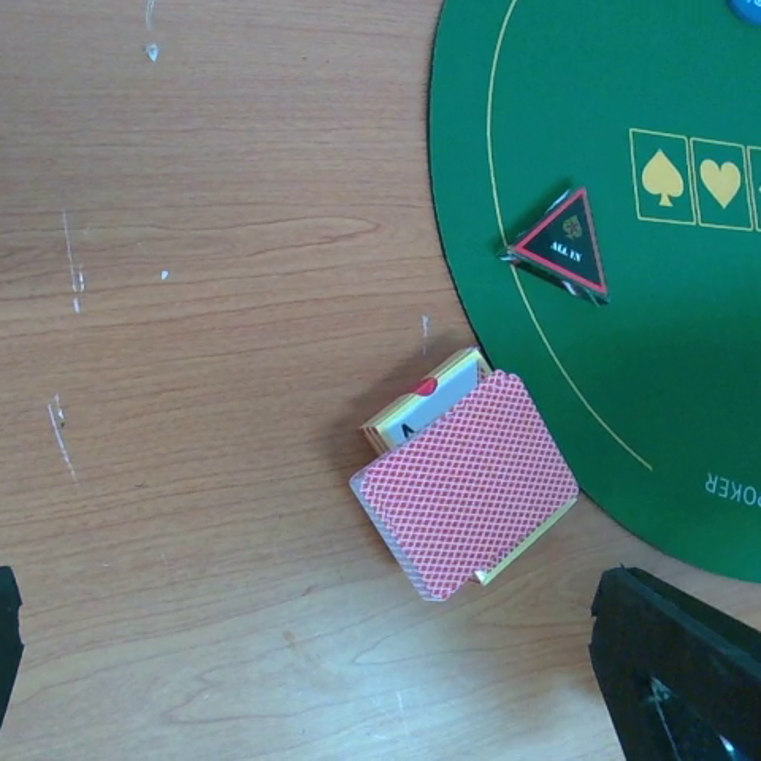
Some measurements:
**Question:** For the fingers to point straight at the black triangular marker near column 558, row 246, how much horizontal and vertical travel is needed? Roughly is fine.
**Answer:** right by 13 centimeters and up by 0 centimeters

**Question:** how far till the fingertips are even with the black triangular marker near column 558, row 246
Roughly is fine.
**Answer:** 25 centimeters

